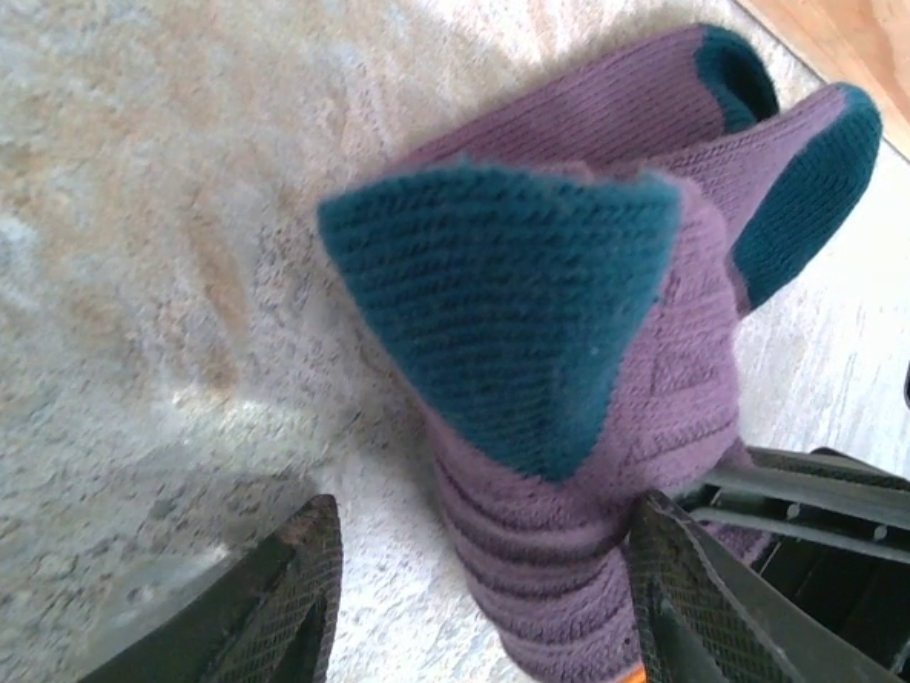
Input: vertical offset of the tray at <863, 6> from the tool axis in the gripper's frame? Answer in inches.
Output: Up by 2.9 in.
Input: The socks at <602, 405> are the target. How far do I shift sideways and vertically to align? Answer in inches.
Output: Right by 0.7 in, up by 0.7 in.
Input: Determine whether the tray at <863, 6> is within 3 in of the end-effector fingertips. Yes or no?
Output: No.
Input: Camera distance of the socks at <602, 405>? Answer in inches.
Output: 3.6 in.
